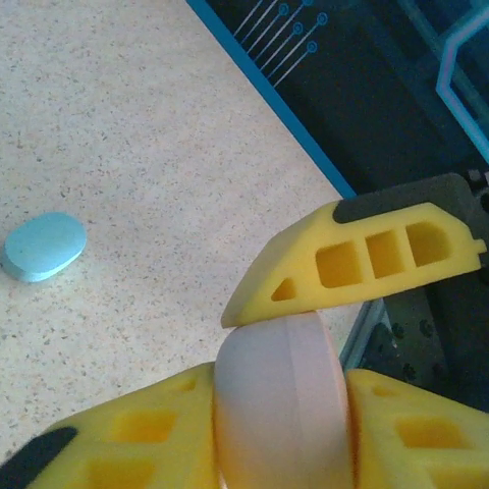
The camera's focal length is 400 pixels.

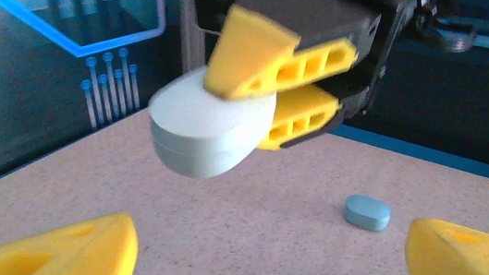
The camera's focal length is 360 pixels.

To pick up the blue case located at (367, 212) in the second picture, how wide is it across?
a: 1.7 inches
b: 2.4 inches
b
